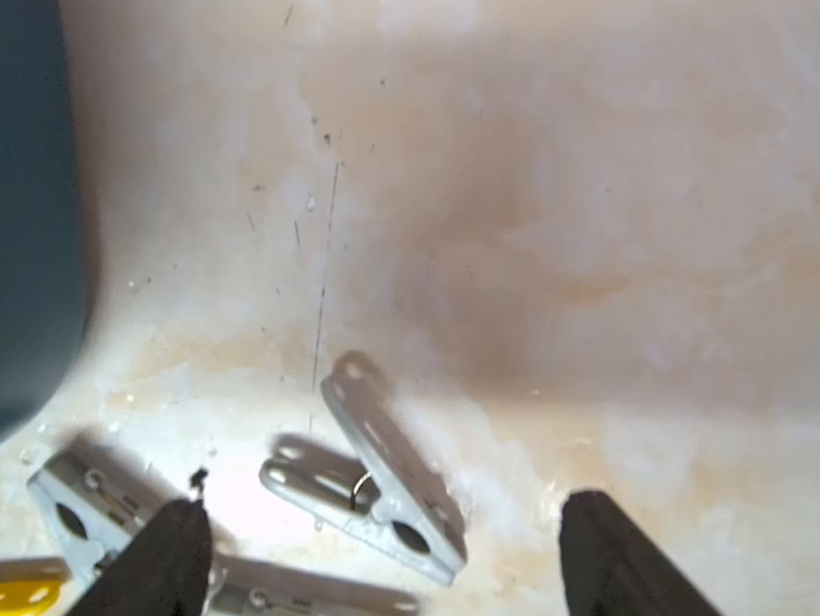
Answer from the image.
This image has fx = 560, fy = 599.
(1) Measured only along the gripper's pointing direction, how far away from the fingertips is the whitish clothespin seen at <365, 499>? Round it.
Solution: 4 cm.
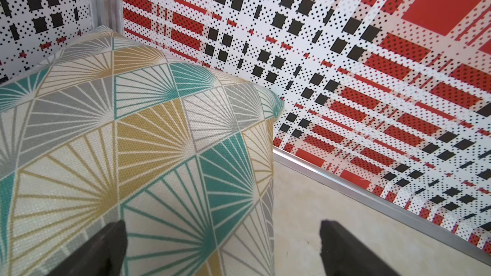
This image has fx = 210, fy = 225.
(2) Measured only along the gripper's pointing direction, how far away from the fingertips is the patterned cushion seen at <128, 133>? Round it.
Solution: 10 cm.
